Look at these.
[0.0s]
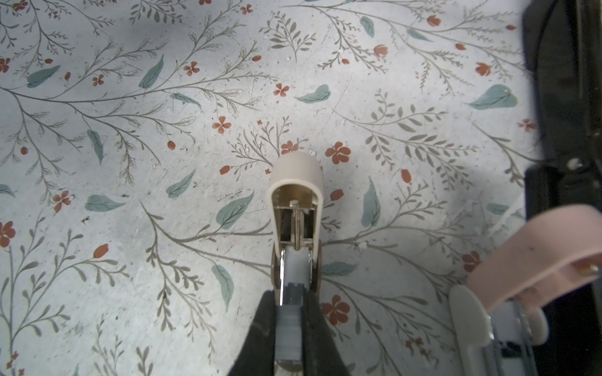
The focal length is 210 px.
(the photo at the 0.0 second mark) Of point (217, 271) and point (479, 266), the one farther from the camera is point (217, 271).
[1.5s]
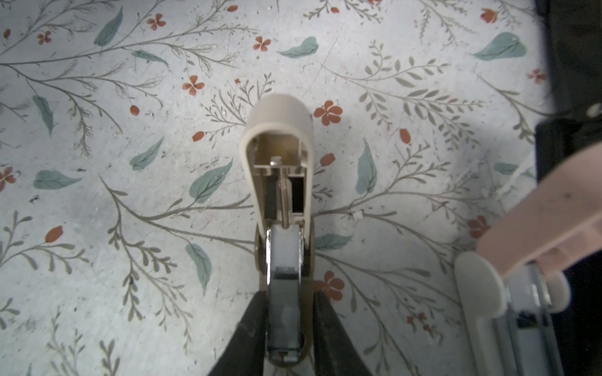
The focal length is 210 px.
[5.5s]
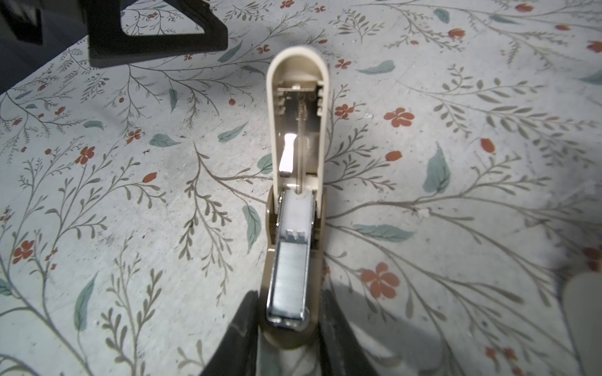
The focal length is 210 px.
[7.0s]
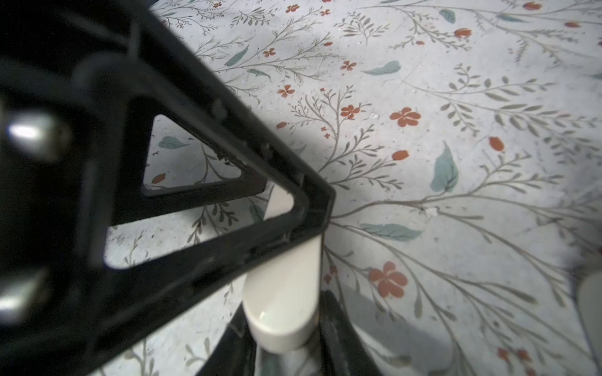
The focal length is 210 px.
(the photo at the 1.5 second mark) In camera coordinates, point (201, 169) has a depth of 13.1 centimetres.
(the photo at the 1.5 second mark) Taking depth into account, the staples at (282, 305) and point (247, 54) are 14.8 centimetres apart.
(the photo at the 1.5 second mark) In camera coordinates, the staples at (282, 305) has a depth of 8.6 centimetres.
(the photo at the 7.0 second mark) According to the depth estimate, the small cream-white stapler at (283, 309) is 6.4 centimetres from the camera.
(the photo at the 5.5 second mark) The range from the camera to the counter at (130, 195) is 15.3 centimetres.
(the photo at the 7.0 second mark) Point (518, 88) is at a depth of 12.9 centimetres.
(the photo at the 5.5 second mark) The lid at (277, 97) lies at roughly 7.8 centimetres from the camera.
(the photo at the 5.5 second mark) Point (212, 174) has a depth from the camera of 14.7 centimetres.
